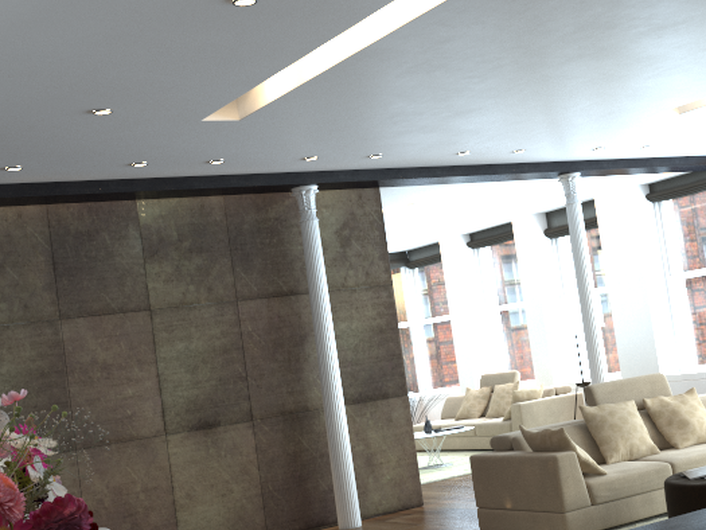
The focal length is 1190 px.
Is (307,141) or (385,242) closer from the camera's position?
(307,141)

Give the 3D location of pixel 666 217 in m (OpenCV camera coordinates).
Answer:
(3.81, -0.58, 14.29)

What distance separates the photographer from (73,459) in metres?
9.24

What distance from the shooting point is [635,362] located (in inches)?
568

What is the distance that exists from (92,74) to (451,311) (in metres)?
12.1

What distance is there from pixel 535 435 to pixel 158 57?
365 cm

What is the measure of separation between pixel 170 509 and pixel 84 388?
118 cm

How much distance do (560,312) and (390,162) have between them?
4388 mm

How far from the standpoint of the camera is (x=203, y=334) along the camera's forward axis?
389 inches

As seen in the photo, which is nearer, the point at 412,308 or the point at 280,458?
the point at 280,458

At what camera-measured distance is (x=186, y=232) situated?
32.6 feet

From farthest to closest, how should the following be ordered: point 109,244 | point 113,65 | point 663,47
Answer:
point 109,244 > point 663,47 > point 113,65

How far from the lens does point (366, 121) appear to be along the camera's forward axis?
8268mm

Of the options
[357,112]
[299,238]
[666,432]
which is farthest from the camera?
[299,238]

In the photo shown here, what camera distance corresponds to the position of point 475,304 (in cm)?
1765

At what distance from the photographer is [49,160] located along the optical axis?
821 cm

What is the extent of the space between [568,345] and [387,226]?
9.96 feet

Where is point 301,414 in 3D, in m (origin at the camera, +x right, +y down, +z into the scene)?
(-0.43, 1.28, 10.21)

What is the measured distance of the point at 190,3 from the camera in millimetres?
5197

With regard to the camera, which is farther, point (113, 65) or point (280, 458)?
point (280, 458)

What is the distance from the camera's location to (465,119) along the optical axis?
8646 millimetres

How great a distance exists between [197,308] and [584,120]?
349 centimetres

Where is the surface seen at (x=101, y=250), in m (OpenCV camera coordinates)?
(-1.97, -0.11, 9.56)
